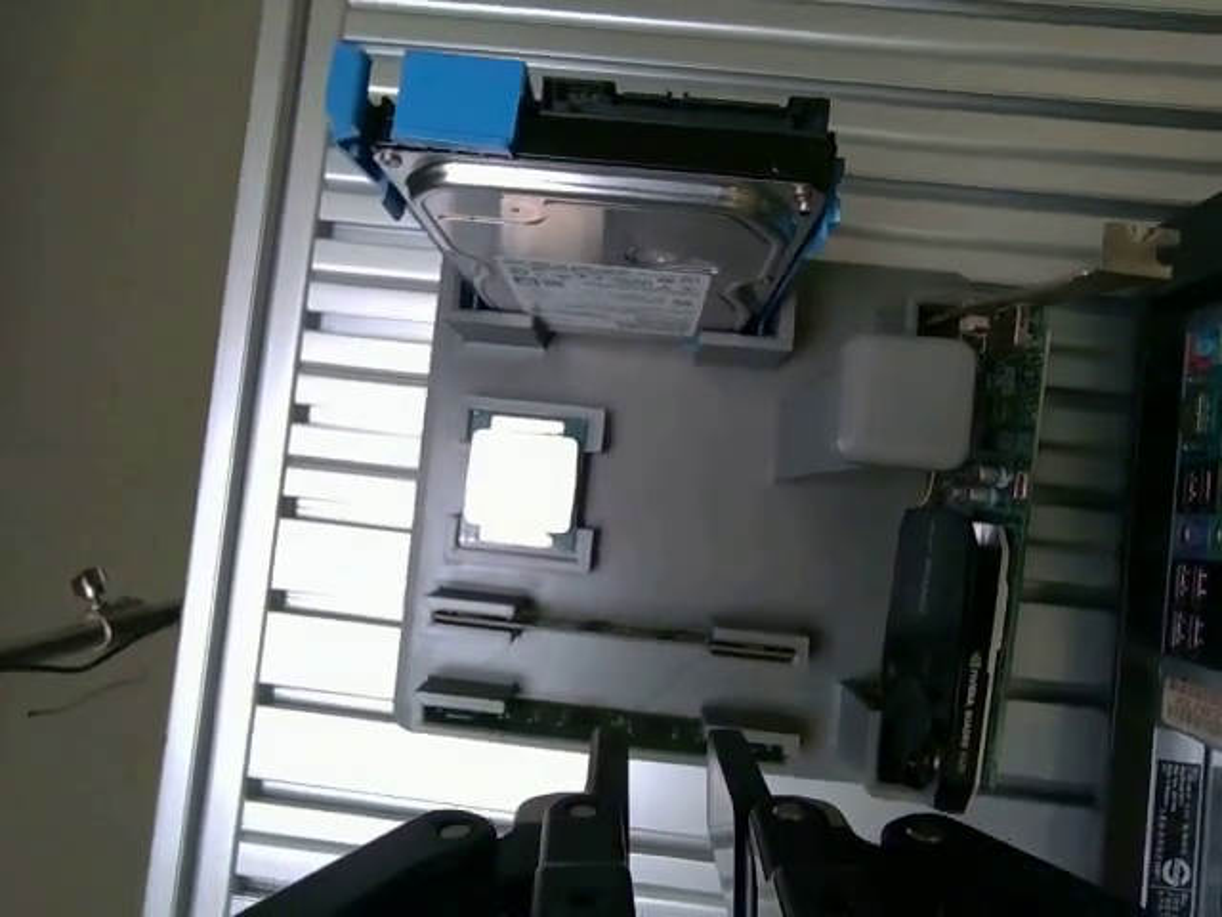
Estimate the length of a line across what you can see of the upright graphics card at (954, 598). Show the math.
Actual span ≈ 15.6 cm
Edge pixels: (931, 801), (989, 311)
Span in the image = √((989 − 931)² + (801 − 311)²) = 493 px
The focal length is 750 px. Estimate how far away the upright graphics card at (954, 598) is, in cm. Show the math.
Distance from the camera = focal length × actual span ÷ span in the image = 750 × 15.6 ÷ 493 = 23.7 cm
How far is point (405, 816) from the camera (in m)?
0.308
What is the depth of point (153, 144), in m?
1.263
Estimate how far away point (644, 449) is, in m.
0.304
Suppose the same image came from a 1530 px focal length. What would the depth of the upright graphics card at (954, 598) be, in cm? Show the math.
Distance from the camera = focal length × actual span ÷ span in the image = 1530 × 15.6 ÷ 493 = 48.4 cm
